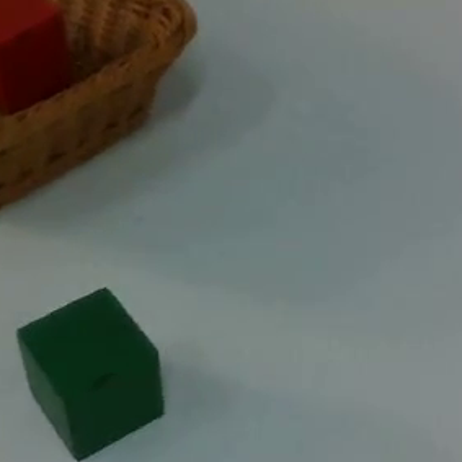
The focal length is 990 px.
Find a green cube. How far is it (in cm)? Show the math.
Position in the image: (90, 373)
Edges: (62, 308), (126, 435)
Size in pixels = sqrt((126 - 62)**2 + (435 - 308)**2) = 142 px
Physical size ~ 6.7 cm
Distance from the camera = focal length * physical size / size in pixels = 990 * 6.7 / 142 = 46.7 cm
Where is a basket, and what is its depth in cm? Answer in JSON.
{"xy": [33, 165], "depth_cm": 56.6}
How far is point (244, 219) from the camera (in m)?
0.560
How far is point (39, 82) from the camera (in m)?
0.610
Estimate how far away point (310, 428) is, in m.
0.466
